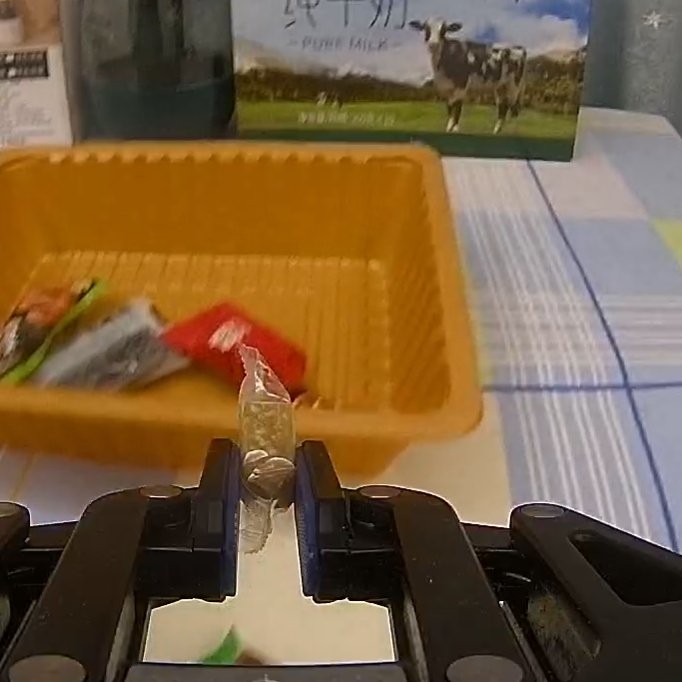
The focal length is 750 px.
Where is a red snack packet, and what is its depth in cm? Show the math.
Position in the image: (214, 336)
Opposite edges: (223, 377), (258, 321)
Span in pixels = √((258 − 223)² + (377 − 321)²) = 66 px
Actual span ≈ 3.1 cm
Depth = focal length × actual span ÷ span in pixels = 750 × 3.1 ÷ 66 = 35.2 cm
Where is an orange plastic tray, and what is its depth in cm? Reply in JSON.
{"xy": [330, 241], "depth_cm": 43.6}
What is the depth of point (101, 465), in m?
0.33
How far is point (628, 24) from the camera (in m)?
0.66
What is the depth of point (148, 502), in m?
0.09
